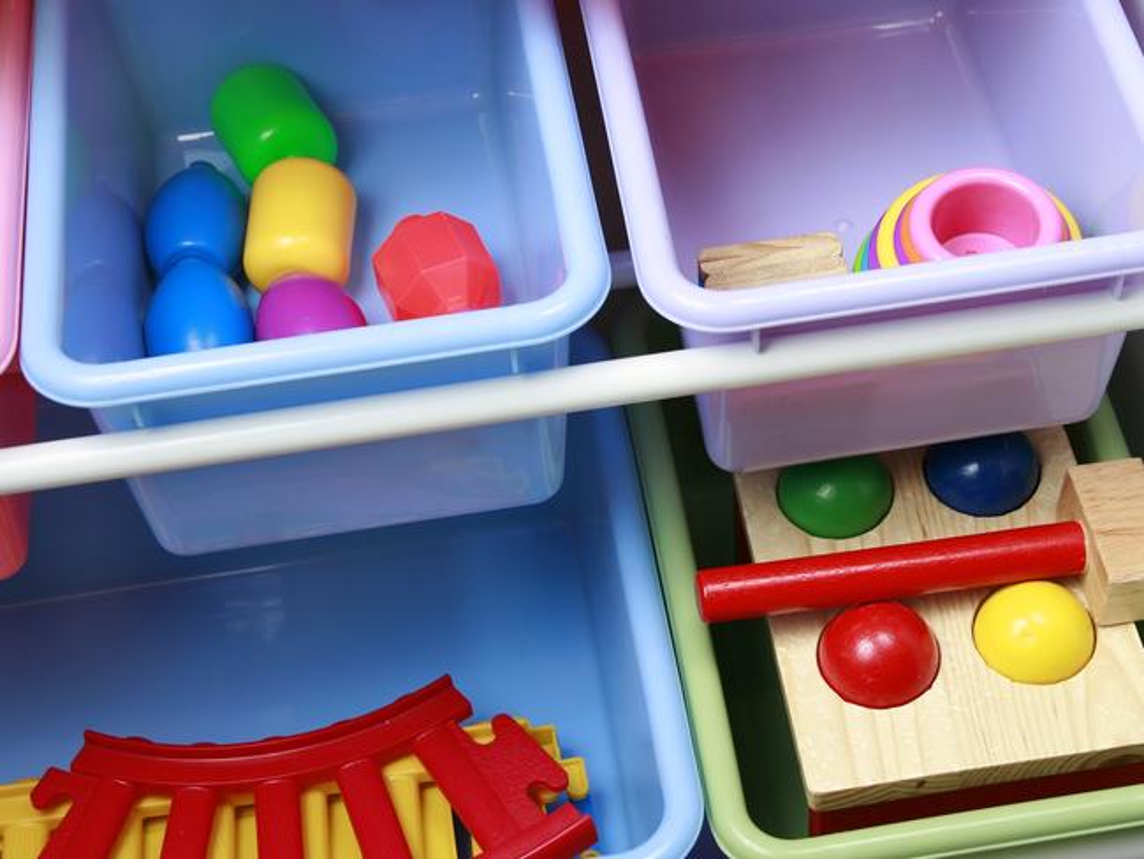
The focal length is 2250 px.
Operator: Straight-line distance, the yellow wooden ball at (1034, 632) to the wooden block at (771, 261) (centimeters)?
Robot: 17.1 centimeters
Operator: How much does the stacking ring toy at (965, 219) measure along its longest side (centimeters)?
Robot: 7.7 centimeters
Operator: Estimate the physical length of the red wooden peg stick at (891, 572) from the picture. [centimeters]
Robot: 14.7 centimeters
